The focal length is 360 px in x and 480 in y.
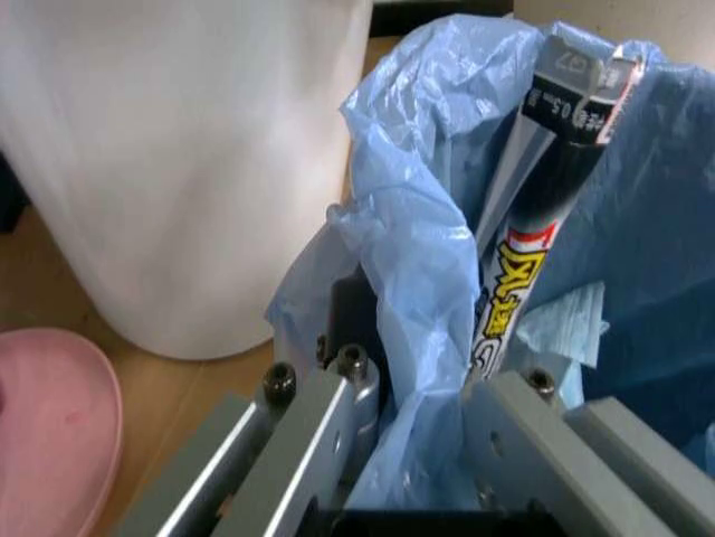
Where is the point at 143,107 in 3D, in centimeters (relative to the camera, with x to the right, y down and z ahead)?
(-13.3, -7.7, 22.8)

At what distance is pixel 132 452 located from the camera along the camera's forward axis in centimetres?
36.5

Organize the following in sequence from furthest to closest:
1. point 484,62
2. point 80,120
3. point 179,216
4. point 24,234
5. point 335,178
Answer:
point 24,234
point 335,178
point 179,216
point 80,120
point 484,62

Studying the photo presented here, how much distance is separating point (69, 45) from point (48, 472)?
0.980ft

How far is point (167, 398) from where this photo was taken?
0.395 meters

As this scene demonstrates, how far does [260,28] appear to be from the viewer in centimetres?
22.1

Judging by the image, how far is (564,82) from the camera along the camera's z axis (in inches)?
5.34

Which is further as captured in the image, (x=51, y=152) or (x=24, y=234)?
(x=24, y=234)

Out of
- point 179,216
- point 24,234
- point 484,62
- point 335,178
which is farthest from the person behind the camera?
point 24,234

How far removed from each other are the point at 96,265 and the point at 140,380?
11.5 cm

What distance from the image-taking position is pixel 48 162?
0.261 meters

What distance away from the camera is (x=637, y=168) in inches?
7.33

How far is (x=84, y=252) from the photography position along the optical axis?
0.325 meters

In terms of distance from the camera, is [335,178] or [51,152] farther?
[335,178]

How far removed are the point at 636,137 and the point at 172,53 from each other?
0.836 ft

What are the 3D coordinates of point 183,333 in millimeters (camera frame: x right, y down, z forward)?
(-180, 51, 383)

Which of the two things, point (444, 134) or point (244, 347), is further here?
point (244, 347)

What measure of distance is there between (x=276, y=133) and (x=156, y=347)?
247mm

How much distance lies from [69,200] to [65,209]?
0.015m

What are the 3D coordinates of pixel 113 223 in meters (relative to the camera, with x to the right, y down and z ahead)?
(-0.193, -0.028, 0.290)

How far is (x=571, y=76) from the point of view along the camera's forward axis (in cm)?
13.5

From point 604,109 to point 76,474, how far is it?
449 mm

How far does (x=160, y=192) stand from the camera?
27.2 cm
